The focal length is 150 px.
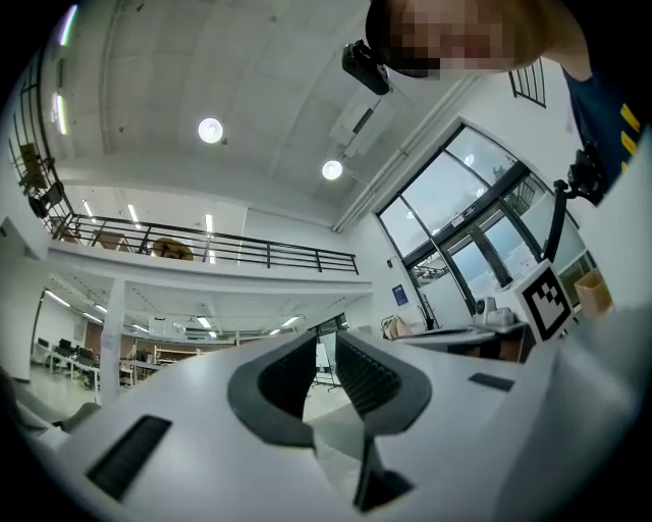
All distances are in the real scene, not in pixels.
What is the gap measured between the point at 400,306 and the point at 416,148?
402.3 cm

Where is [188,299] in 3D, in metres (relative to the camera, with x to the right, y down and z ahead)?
(-3.067, 0.900, 2.754)

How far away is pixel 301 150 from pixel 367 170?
81.86 inches

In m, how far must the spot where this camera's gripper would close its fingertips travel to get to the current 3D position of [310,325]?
7.521

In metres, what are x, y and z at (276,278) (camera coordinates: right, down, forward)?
(-0.919, 0.369, 2.826)

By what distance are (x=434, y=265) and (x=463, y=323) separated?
4.526ft

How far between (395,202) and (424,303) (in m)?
2.839

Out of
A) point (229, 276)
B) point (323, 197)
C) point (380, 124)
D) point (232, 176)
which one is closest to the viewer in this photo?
point (229, 276)

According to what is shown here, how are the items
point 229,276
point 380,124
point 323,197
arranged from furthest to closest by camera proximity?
point 323,197 → point 380,124 → point 229,276

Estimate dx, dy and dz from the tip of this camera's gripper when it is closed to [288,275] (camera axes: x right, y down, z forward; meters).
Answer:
(-0.726, 0.271, 2.870)

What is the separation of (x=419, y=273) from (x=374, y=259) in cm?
128.2

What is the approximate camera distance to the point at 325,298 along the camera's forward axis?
383.5cm

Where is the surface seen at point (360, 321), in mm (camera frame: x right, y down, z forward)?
(1047, 1879, 4397)

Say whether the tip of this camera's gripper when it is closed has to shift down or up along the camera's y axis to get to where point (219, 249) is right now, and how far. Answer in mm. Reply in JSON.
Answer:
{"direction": "up", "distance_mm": 258}

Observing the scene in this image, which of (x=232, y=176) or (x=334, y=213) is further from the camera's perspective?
(x=334, y=213)

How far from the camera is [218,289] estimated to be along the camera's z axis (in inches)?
87.21

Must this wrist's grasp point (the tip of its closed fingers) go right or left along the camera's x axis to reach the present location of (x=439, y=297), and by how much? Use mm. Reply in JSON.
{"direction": "right", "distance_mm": 2451}

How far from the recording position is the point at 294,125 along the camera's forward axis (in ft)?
10.656

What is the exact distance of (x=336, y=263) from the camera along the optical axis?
437.0 cm

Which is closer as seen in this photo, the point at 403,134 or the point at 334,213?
the point at 403,134

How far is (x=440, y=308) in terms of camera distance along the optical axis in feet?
9.053

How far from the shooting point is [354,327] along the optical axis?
455.9 centimetres

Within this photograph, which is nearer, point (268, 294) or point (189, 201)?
point (268, 294)

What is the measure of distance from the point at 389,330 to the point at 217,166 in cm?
611.9

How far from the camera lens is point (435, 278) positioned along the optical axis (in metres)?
3.013

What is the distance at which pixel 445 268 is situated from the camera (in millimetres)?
2831

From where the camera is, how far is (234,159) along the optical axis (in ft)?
11.912
